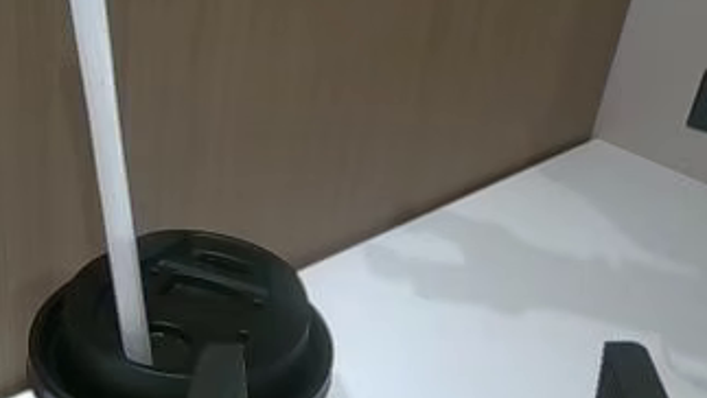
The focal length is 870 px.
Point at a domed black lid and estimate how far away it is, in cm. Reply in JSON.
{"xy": [215, 289], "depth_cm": 25.8}
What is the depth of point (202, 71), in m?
0.373
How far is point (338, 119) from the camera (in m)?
0.466
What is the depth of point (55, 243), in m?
0.348
